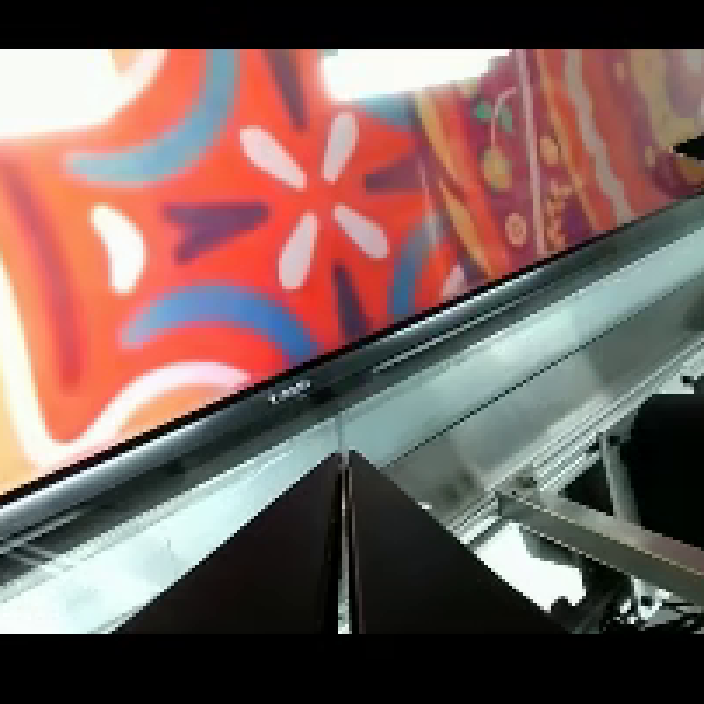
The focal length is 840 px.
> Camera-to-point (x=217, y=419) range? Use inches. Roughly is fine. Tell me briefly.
From where the picture was taken, point (x=217, y=419) is about 16 inches away.
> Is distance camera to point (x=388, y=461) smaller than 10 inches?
Nope.
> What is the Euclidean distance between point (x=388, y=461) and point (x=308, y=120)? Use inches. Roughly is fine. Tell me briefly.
The estimated distance from point (x=308, y=120) to point (x=388, y=461) is 8 inches.
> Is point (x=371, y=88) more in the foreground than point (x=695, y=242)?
Yep.
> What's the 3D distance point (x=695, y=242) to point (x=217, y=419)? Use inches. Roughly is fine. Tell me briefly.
The actual distance between point (x=695, y=242) and point (x=217, y=419) is close to 21 inches.
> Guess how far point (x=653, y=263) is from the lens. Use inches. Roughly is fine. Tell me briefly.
In this image, the depth of point (x=653, y=263) is roughly 28 inches.
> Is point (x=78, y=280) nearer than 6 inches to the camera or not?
Nope.
